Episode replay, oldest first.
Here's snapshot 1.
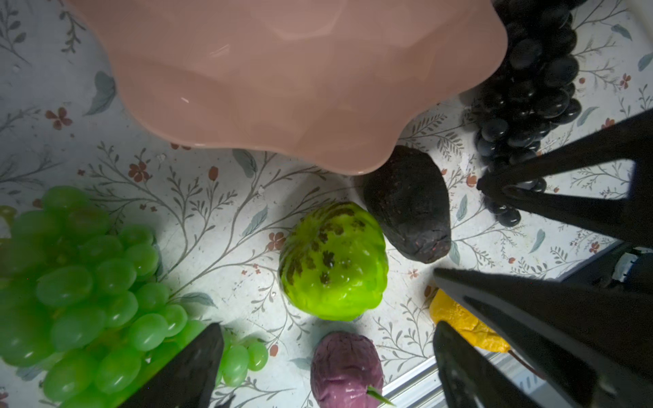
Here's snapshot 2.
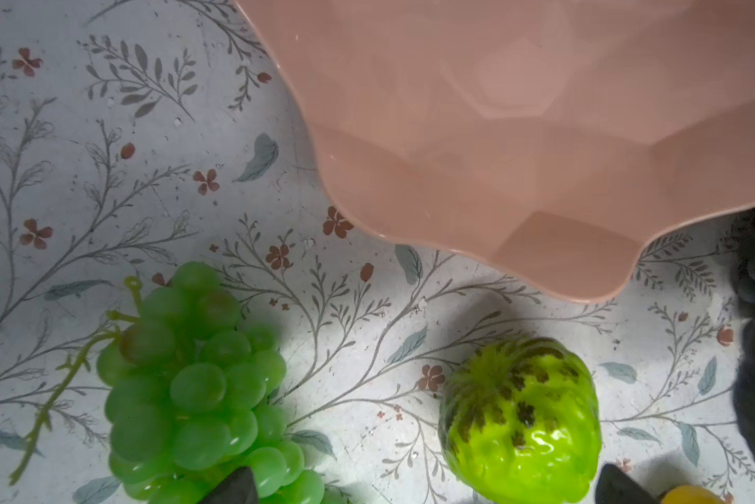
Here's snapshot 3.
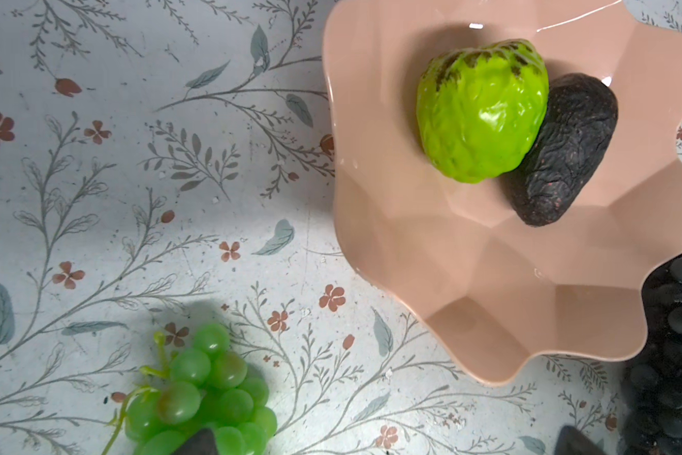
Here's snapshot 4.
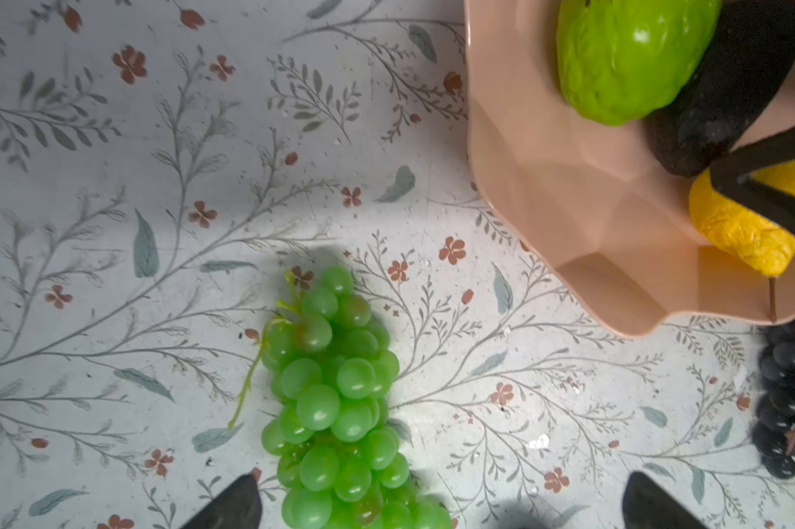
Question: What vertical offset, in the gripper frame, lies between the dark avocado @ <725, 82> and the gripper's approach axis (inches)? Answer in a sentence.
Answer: Measured in the wrist cam image, the dark avocado @ <725, 82>'s vertical distance from the end effector's aim line is 3.5 in up.

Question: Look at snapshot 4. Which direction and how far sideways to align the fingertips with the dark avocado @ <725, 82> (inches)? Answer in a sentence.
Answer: To line the gripper up with the dark avocado @ <725, 82>, it needs to move 5.7 in to the right.

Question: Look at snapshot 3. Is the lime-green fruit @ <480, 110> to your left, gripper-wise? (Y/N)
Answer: N

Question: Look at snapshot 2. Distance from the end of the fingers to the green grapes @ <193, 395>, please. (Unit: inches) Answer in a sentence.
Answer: The separation between the fingertips and the green grapes @ <193, 395> measures 3.5 in.

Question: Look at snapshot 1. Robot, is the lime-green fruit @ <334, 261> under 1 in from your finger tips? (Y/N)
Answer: N

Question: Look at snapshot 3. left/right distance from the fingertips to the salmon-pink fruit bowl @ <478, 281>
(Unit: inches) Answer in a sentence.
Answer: The lateral offset of the salmon-pink fruit bowl @ <478, 281> from the gripper fingertips is 2.5 in to the right.

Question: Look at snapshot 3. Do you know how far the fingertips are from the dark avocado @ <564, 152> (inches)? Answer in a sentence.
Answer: The separation between the fingertips and the dark avocado @ <564, 152> measures 7.5 in.

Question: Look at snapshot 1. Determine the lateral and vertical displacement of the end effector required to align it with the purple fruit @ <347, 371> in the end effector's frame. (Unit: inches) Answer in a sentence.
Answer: Lining the jaws up with the purple fruit @ <347, 371> requires a translation of 0.6 in to the right and 3.5 in down.

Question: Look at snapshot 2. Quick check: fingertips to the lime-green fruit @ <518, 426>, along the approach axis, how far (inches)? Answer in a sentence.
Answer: Looking down the gripper's axis, the fingertips are behind the lime-green fruit @ <518, 426> by 1.5 in.

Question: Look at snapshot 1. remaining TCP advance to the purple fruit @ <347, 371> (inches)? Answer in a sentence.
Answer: Along the tool axis, the purple fruit @ <347, 371> sits beyond the tool tip by 1.3 in.

